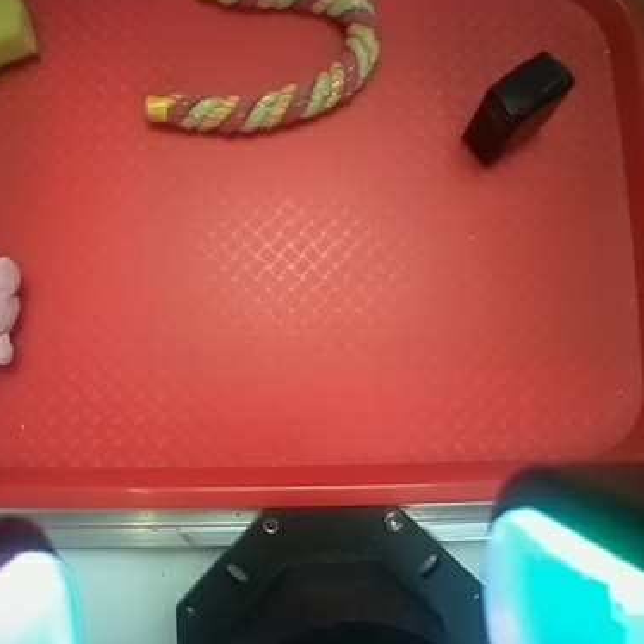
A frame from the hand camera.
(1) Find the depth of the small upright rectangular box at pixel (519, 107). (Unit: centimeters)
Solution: The camera is 26.1 centimeters from the small upright rectangular box at pixel (519, 107).
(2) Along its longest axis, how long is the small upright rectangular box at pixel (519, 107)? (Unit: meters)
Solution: 0.058 meters.
